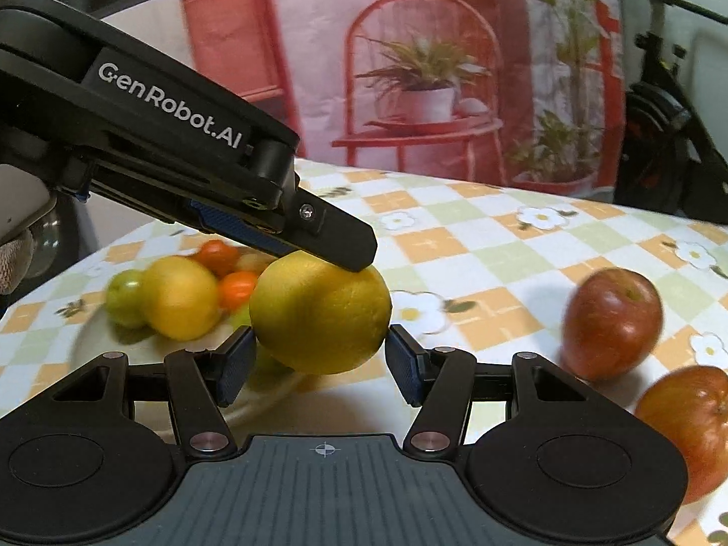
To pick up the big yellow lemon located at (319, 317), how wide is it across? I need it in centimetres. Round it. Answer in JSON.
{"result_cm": 5}
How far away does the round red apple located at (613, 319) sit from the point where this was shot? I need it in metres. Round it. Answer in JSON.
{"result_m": 0.14}
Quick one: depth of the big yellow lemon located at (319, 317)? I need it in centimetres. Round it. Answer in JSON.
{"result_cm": 12}
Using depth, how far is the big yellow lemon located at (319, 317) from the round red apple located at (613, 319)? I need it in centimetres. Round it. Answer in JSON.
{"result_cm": 15}
